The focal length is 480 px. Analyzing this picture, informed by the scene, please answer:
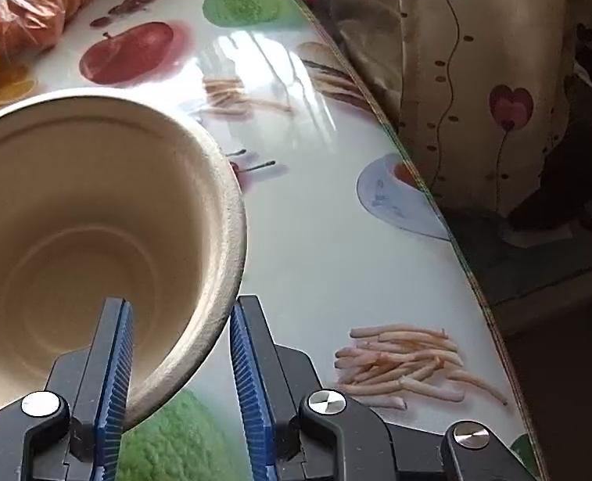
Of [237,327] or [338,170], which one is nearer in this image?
[237,327]

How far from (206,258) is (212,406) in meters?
0.08

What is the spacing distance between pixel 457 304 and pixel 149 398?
0.504ft

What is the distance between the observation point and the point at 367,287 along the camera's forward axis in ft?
0.72

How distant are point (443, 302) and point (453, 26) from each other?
10.63 inches

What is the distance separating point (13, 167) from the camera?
16.1 cm

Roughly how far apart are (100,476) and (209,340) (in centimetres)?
5.0

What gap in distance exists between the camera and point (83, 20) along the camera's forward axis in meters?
0.39

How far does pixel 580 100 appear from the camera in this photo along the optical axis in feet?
1.68

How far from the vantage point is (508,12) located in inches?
13.46

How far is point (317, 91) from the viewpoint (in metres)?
0.29

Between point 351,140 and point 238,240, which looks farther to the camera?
point 351,140

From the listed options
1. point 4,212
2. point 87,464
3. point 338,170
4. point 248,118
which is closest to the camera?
point 87,464

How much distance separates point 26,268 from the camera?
16.9cm

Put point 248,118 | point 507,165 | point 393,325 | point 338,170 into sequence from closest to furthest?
point 393,325 → point 338,170 → point 248,118 → point 507,165

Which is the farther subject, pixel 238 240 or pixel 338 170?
pixel 338 170

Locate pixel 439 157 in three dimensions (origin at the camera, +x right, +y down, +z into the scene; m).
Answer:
(0.140, -0.074, 0.441)

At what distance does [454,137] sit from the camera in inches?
16.74

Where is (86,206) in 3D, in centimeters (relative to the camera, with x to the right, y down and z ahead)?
(-8.0, -1.3, 17.2)

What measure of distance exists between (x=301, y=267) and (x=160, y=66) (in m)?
0.20

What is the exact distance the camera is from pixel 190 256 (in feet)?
0.51

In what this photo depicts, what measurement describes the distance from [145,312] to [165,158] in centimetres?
5.5

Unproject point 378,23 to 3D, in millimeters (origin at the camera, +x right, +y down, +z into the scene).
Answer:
(119, -274, 576)
